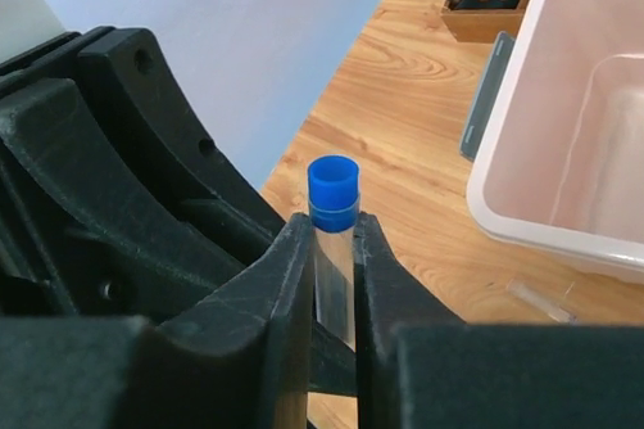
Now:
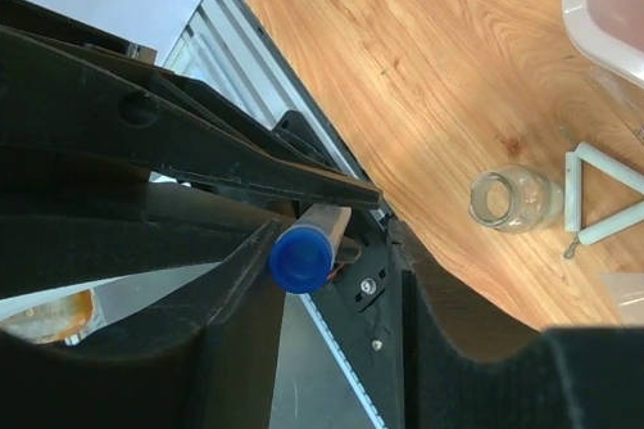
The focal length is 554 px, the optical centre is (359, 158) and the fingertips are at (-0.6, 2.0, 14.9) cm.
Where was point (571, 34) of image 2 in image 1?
[482, 228]
